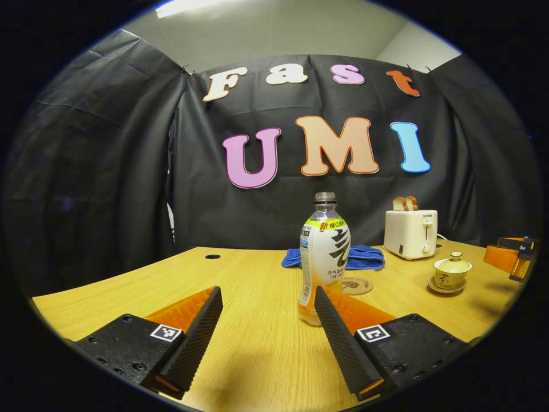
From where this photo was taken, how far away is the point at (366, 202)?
The point at (366, 202) sits about 28.5 inches away.
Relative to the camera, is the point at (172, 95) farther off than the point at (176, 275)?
Yes.
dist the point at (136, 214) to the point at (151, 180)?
Best guess: 7.1 inches.
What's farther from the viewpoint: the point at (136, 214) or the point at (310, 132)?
The point at (310, 132), I'd say.
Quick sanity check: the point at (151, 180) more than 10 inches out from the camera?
Yes.
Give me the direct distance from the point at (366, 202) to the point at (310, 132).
Roughly 16.9 inches.
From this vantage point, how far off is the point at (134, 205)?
Its depth is about 23.5 inches.
